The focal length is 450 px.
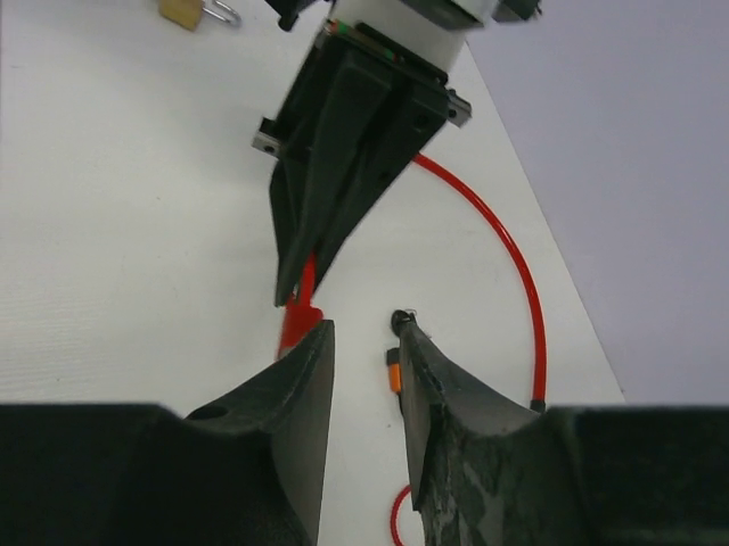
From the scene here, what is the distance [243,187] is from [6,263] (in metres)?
0.206

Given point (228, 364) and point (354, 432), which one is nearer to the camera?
point (228, 364)

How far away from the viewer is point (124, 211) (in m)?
0.380

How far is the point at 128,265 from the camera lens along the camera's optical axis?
362 mm

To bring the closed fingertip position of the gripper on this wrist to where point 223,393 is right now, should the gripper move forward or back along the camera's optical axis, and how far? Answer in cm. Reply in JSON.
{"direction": "forward", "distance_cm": 20.9}

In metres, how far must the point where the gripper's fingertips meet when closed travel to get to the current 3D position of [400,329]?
0.320

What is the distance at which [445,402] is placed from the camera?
0.081 metres

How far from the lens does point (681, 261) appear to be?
0.565 metres

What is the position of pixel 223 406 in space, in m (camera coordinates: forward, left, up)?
(0.078, 0.025, -0.023)

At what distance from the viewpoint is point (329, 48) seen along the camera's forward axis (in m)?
0.185

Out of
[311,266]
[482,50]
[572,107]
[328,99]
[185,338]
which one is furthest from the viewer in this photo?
[482,50]

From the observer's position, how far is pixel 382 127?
0.200 metres

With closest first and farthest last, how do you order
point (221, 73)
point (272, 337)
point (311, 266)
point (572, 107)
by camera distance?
point (311, 266)
point (272, 337)
point (221, 73)
point (572, 107)

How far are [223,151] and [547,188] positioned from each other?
514 mm

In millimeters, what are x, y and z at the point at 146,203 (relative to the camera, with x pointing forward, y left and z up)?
(393, 197, 67)

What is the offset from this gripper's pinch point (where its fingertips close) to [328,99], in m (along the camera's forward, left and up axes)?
(0.039, 0.016, 0.094)

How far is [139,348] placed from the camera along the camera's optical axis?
340 mm

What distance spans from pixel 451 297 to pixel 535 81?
436 millimetres

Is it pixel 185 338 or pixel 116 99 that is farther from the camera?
pixel 116 99

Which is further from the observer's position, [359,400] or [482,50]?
[482,50]

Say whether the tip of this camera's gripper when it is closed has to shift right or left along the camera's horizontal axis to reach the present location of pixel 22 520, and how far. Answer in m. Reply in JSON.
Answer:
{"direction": "left", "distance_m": 0.023}

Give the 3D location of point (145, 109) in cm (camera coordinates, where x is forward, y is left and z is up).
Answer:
(43.1, 21.8, 16.5)

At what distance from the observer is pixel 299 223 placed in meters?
0.224

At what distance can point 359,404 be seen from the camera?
41.6cm

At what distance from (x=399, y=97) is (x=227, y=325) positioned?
0.261 meters

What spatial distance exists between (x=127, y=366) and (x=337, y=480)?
19.2 centimetres

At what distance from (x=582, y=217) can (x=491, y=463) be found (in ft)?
2.327
